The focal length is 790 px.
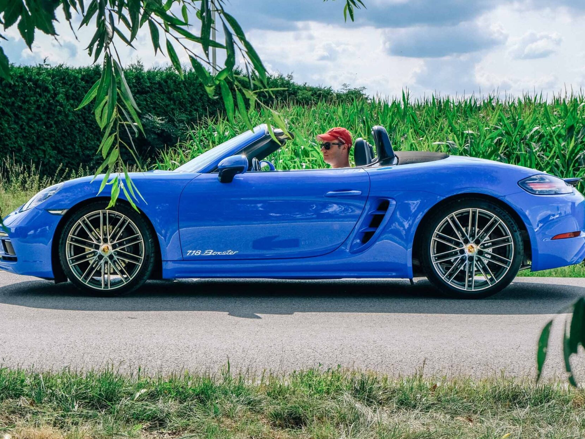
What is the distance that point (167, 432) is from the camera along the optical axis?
3129 mm

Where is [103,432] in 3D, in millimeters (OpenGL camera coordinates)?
(-725, -819, -3011)

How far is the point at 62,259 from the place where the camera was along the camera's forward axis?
22.3 feet

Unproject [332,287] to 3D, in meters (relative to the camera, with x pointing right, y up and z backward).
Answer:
(0.39, -0.66, -7.69)

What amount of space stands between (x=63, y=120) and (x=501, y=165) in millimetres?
13787

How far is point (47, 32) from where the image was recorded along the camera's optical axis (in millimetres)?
2292

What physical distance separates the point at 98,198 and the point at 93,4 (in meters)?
4.11

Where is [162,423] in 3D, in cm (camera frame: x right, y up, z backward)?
(-54, -84, -326)

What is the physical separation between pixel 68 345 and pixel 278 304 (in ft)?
6.68

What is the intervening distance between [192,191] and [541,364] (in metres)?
5.60

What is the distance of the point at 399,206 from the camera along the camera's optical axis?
6.66 metres

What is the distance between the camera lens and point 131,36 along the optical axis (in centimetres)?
268

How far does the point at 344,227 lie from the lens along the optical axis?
21.7ft

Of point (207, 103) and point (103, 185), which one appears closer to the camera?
point (103, 185)

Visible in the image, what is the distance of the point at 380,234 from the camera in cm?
664

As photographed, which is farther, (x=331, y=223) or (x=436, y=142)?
(x=436, y=142)

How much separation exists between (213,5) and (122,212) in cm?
424

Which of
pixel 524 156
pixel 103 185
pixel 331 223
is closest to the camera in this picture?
pixel 103 185

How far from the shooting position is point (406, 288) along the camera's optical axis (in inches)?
301

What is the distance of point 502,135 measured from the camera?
11745mm

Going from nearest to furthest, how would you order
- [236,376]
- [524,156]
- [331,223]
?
[236,376] → [331,223] → [524,156]

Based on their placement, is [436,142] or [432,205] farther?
[436,142]

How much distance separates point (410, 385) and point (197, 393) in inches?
40.4
